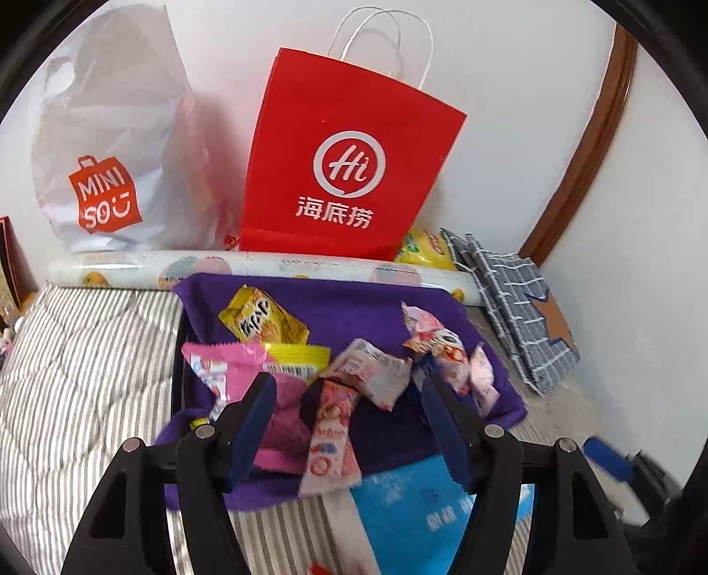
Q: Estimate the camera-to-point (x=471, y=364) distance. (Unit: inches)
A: 10.5 inches
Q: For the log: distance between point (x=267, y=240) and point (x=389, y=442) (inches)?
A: 10.7 inches
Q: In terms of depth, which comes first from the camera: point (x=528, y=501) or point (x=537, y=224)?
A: Point (x=528, y=501)
